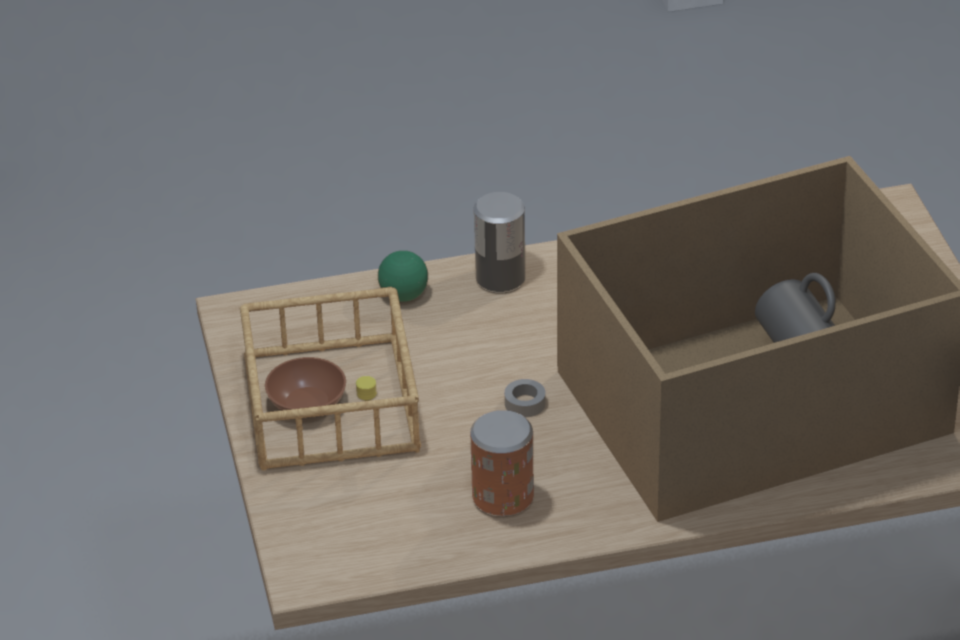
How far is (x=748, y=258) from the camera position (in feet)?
11.362

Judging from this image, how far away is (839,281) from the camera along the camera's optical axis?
354.4cm

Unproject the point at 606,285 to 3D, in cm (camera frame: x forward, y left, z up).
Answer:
(339.7, -15.7, 4.3)

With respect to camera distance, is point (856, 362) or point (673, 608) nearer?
point (856, 362)

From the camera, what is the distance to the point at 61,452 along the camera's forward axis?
458.3cm

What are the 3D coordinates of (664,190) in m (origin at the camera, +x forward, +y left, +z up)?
(5.115, -0.344, 0.241)

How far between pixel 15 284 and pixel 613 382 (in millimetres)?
1947

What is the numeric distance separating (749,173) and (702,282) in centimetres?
172.4

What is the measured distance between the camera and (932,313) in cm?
321.7

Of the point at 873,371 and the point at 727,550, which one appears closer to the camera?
the point at 873,371

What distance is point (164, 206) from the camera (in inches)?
201.14

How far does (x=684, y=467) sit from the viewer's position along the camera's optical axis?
126.40 inches

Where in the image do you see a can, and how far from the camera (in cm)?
(499,242), 353.3 cm

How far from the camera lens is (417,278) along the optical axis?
354.3cm

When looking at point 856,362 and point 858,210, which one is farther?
point 858,210

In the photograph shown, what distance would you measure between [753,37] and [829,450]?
91.91 inches

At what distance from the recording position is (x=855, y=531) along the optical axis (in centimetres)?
439.7

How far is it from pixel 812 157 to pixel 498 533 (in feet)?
6.937

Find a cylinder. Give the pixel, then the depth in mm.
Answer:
(366, 388), 3417 mm
